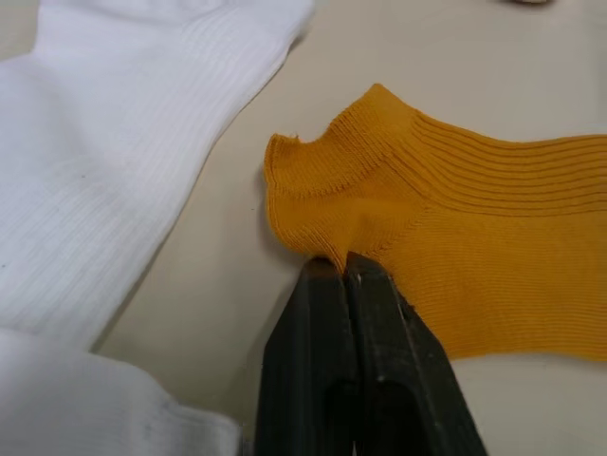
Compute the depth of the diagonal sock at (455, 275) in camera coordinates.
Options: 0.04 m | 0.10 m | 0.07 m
0.10 m
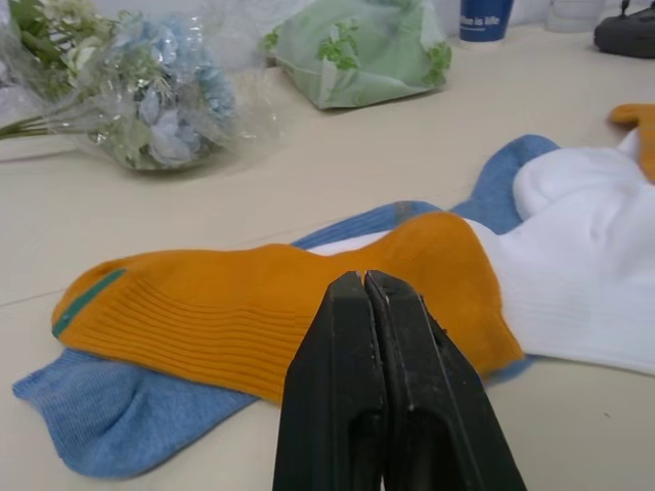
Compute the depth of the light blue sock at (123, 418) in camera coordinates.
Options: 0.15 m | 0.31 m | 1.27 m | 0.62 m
0.15 m
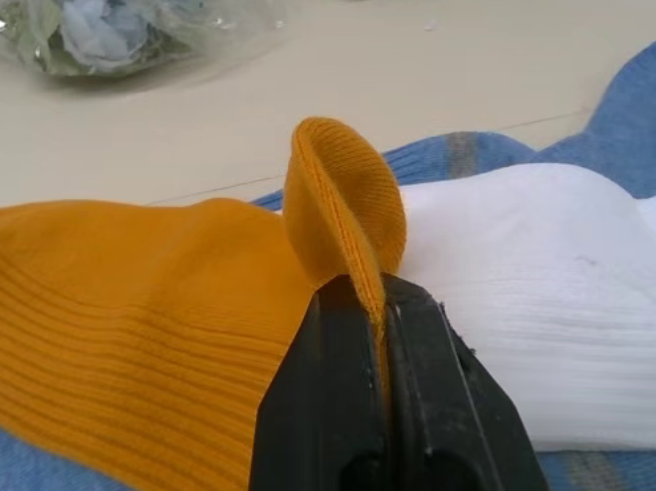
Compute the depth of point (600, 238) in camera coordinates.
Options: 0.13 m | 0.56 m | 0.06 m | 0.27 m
0.13 m
